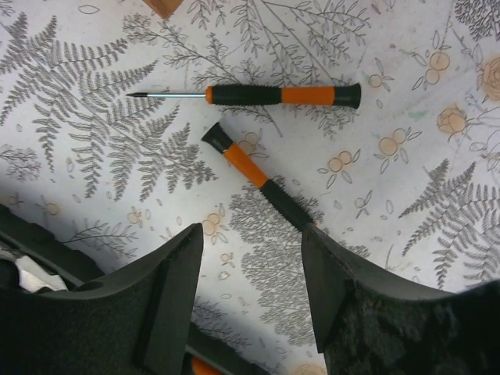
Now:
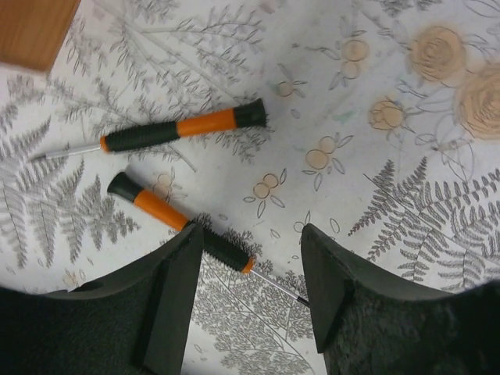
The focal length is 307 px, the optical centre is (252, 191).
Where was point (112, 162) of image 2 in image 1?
[207, 112]
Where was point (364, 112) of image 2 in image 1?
[435, 115]
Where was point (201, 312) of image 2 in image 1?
[254, 267]
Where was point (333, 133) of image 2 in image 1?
[407, 127]
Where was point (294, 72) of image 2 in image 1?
[386, 68]
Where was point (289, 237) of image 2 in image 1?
[349, 211]
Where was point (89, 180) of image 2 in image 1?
[179, 124]
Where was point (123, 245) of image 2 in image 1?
[195, 192]
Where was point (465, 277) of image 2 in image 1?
[484, 269]
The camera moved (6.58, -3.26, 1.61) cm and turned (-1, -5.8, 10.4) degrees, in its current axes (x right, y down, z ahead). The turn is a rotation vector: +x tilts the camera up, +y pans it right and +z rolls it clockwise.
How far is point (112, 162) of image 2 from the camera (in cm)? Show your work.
Same point in image 1: (207, 112)
Lens distortion: small
Corrected for the turn = (207, 112) rotated by (1, 5.8, -10.4) degrees = (224, 114)
Parallax in x = 224 - 112 = 112 px
Pixels from centre = 224 - 252 = -28 px
Depth = (focal length * move right - pixels from centre * move ahead) / parallax = (307 * 6.58 - (-28) * 1.61) / 112 = (2020.06 - (-45.08)) / 112 = 2065.14 / 112 = 18.4 cm
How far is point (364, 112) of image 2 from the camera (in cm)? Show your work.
Same point in image 1: (435, 115)
Lens distortion: small
Corrected for the turn = (435, 115) rotated by (1, 5.8, -10.4) degrees = (462, 67)
Parallax in x = 462 - 364 = 98 px
Pixels from centre = 462 - 252 = 210 px
Depth = (focal length * move right - pixels from centre * move ahead) / parallax = (307 * 6.58 - 210 * 1.61) / 98 = (2020.06 - 338.1) / 98 = 1681.96 / 98 = 17.2 cm
